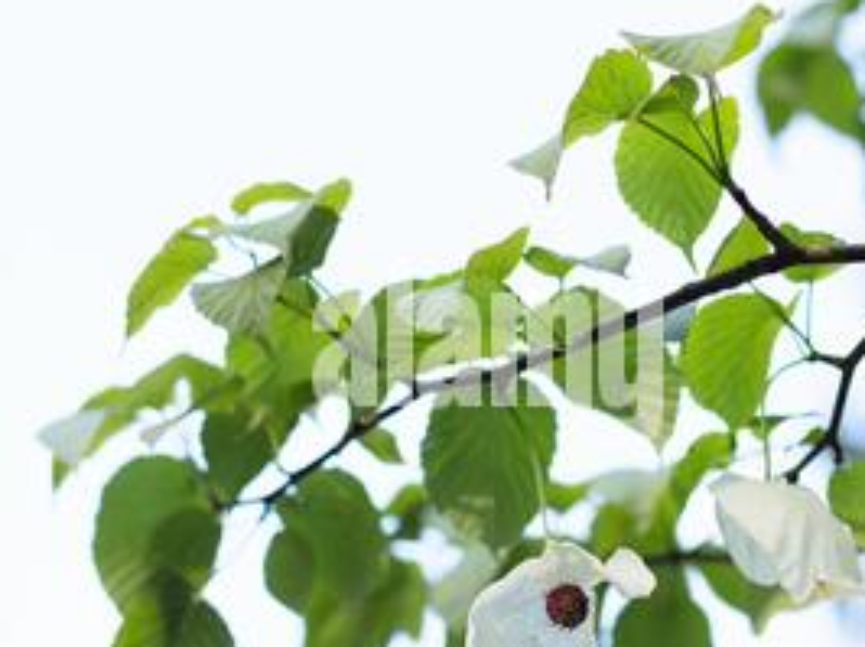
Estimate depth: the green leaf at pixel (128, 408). 1.67 m.
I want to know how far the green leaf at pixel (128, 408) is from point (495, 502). 0.23 m.
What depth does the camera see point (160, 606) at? 1.64 m.
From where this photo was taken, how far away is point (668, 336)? 1.49 m.
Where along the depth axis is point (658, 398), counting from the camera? 1.50 m.
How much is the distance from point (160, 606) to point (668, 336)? 0.32 m.
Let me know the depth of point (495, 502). 1.56 m.
